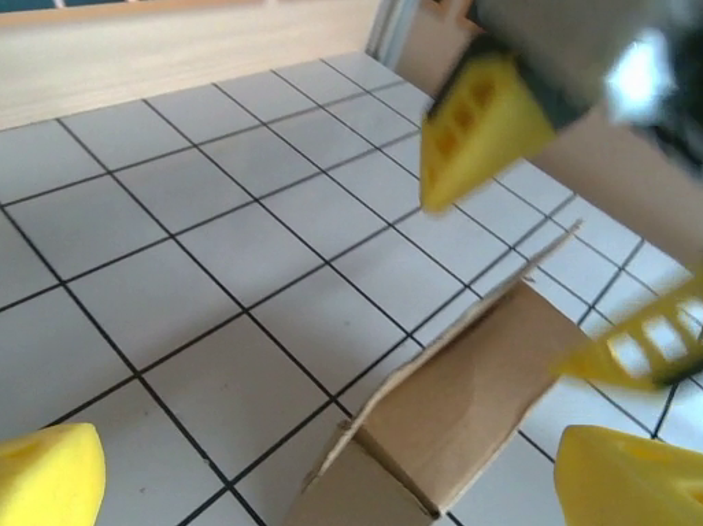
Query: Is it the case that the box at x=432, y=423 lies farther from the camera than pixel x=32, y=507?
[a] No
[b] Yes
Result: [b] Yes
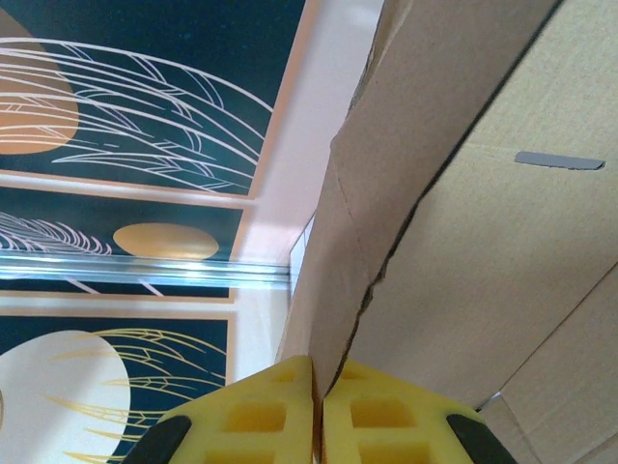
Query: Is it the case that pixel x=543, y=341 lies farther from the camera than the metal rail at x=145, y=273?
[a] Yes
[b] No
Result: [b] No
